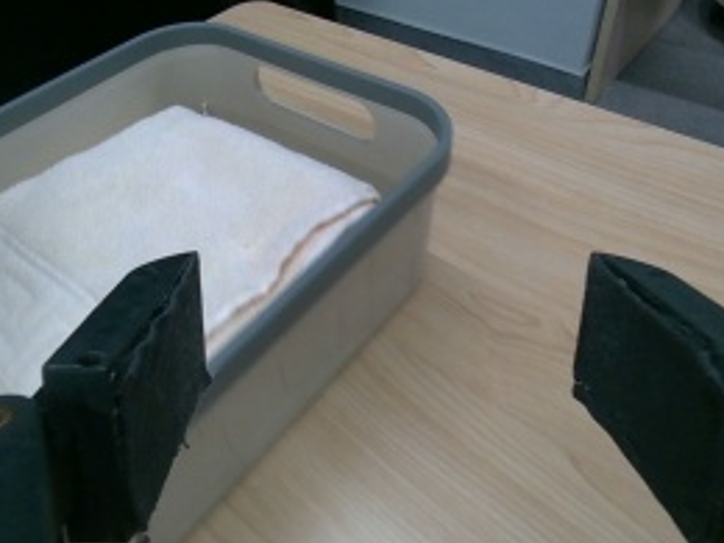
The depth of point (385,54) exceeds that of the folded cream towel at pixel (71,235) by 8.2 inches.
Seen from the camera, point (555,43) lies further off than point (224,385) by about 46.4 inches.
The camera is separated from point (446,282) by 12.1 inches.
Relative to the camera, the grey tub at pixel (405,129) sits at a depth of 10.8 inches.
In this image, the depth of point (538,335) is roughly 11.2 inches.
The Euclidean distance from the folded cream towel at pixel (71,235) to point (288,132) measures 5.0 inches.
